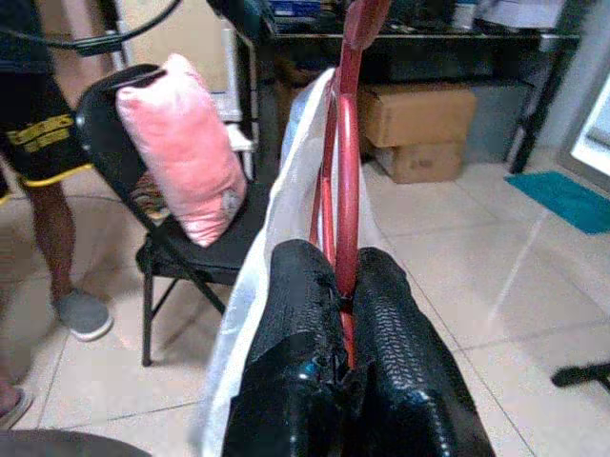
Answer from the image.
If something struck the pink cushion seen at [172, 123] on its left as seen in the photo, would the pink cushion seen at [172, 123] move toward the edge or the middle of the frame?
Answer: the middle
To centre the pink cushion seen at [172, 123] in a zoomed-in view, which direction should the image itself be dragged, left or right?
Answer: right
